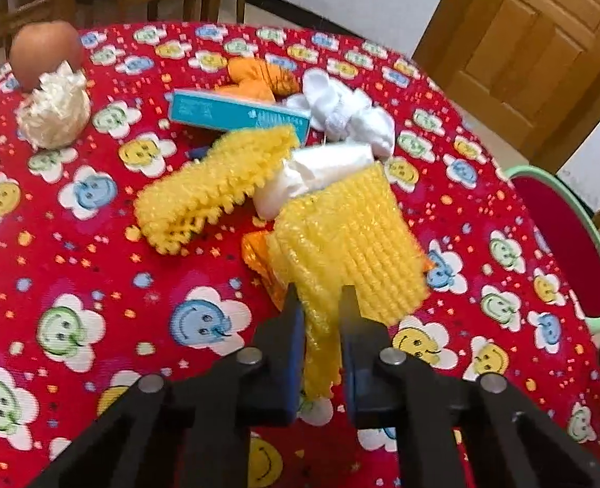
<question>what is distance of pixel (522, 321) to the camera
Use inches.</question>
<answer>7.4 inches</answer>
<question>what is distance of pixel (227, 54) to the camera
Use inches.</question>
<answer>11.2 inches</answer>
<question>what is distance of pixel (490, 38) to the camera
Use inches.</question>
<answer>48.9 inches</answer>
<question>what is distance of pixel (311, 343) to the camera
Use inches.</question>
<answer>4.7 inches</answer>
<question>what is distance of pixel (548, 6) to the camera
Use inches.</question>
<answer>36.1 inches</answer>
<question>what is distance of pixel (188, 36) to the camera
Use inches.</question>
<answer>11.6 inches</answer>
